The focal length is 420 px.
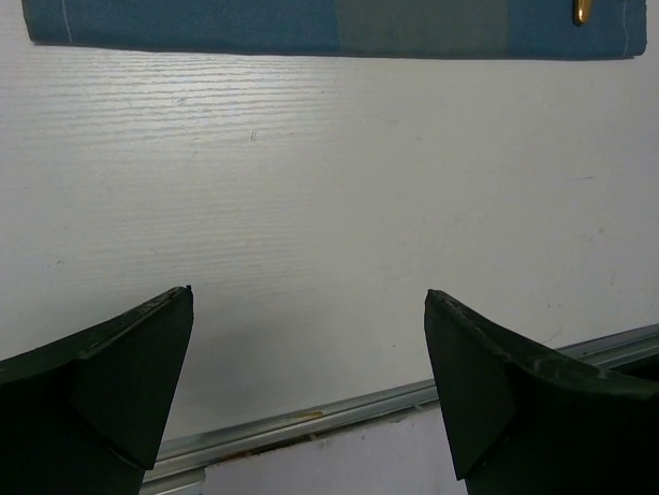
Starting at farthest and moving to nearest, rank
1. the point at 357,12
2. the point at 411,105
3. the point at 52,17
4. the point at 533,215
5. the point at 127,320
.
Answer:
the point at 533,215
the point at 411,105
the point at 357,12
the point at 52,17
the point at 127,320

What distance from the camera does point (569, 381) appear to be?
0.068m

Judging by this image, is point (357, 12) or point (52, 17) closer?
point (52, 17)

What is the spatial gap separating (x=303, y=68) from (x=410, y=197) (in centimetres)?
12.1

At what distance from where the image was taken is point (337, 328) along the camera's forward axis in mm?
320

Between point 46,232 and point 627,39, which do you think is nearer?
point 46,232

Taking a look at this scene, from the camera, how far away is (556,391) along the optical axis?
6.4 cm

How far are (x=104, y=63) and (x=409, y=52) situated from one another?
0.202 metres

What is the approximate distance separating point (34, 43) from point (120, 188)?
90 millimetres

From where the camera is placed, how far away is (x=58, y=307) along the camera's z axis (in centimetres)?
25.6

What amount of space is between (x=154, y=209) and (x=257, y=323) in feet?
0.341

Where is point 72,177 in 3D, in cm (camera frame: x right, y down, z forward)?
(-15.4, -4.2, 24.8)

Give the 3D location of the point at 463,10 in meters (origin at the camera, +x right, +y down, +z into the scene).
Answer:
(0.099, -0.176, 0.312)

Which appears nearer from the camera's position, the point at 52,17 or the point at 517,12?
the point at 52,17

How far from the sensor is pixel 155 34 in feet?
0.819

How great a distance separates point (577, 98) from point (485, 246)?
15.2cm

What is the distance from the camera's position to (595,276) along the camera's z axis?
399 mm

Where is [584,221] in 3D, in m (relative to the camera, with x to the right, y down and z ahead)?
(0.232, -0.023, 0.385)

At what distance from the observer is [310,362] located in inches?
12.46

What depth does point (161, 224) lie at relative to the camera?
0.881 feet

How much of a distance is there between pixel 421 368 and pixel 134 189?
257 mm

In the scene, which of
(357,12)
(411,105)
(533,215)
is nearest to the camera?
(357,12)

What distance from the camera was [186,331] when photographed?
0.475ft
